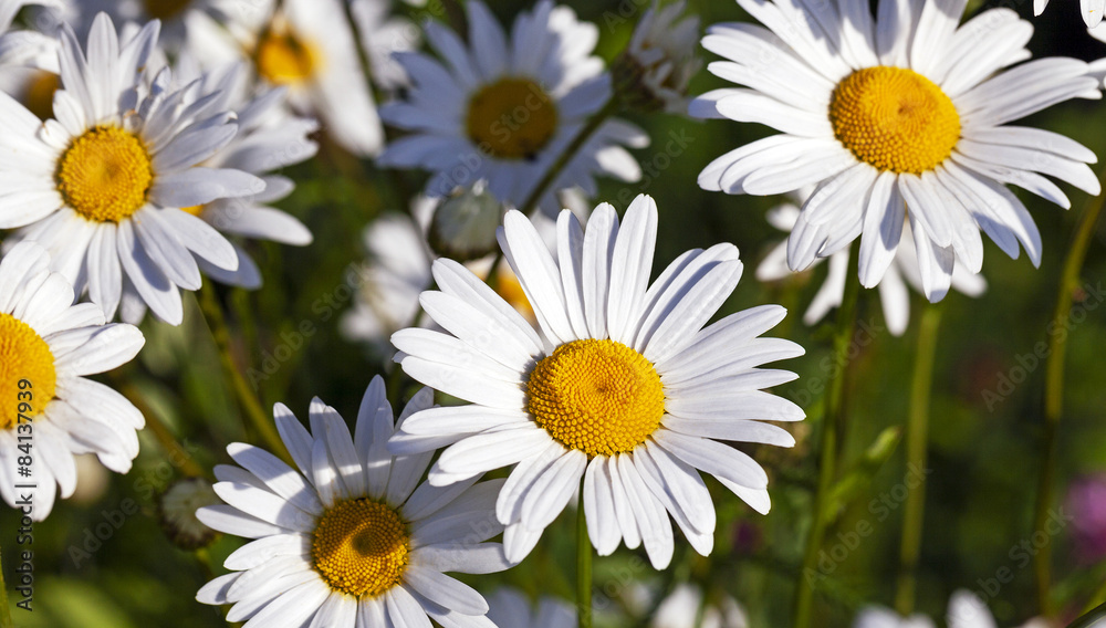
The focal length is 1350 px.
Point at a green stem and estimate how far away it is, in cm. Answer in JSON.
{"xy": [917, 457], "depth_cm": 22.0}
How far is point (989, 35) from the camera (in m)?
0.180
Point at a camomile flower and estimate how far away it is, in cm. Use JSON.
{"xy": [598, 384], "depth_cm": 15.8}
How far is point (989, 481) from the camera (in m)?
0.265
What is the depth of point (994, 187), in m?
0.171
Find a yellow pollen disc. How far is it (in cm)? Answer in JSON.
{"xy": [596, 397], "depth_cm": 15.6}
